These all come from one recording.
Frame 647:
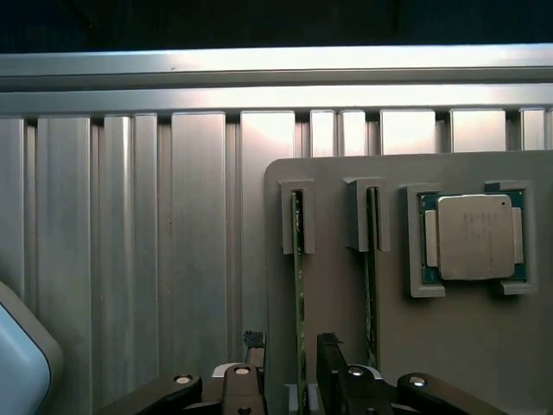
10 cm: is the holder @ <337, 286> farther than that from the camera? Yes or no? yes
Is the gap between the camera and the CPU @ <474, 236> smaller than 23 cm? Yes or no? yes
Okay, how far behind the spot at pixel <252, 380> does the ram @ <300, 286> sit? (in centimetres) 7.9 cm
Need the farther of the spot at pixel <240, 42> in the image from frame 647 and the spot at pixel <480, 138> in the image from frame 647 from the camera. the spot at pixel <240, 42> in the image from frame 647
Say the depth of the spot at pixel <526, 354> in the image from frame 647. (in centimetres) 18.3 cm
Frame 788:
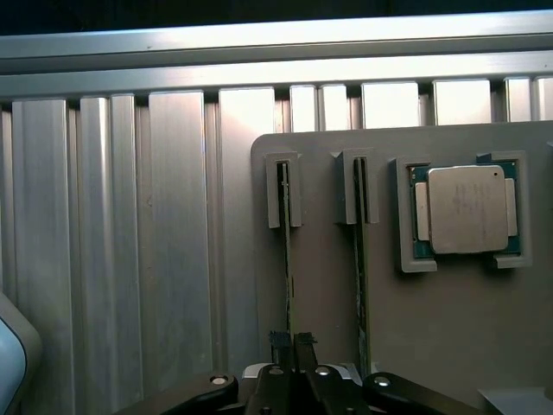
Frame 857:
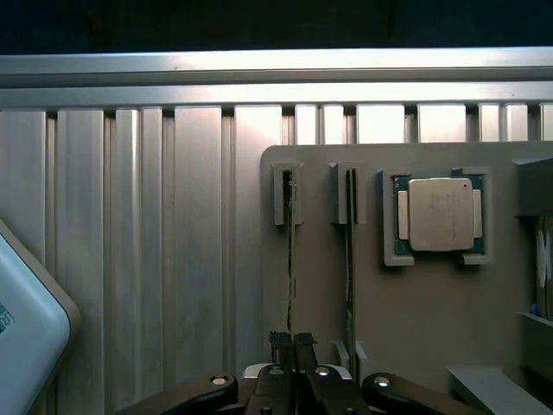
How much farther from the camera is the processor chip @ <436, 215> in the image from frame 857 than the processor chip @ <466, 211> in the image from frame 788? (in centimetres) 3.3 cm
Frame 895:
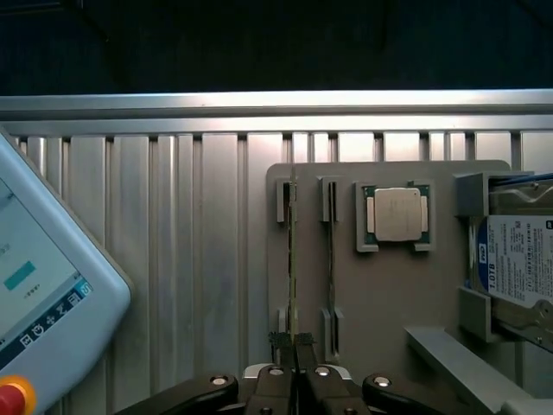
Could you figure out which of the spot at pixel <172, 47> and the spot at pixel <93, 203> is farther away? the spot at pixel <172, 47>
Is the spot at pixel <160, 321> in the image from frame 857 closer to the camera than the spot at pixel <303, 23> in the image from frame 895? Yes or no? yes
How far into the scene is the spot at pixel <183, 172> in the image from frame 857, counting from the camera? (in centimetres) 22.4 cm
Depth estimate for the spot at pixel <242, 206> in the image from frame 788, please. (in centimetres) 18.7 cm
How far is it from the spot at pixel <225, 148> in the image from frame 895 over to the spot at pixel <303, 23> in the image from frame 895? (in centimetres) 107.3 cm
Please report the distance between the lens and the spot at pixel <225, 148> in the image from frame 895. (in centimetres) 30.0 cm
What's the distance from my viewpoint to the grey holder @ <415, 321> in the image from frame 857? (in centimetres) 20.9 cm
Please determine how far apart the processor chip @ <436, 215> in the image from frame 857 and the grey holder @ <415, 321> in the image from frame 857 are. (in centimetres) 6.7 cm
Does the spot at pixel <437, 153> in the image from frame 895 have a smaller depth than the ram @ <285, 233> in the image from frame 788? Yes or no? no
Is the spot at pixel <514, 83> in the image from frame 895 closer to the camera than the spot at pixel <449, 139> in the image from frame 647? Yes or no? no
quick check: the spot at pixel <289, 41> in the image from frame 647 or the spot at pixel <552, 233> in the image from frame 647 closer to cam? the spot at pixel <552, 233> in the image from frame 647
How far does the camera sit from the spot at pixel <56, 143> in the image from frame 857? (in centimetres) 22.7 cm
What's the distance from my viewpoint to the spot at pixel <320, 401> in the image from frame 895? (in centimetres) 8.9 cm
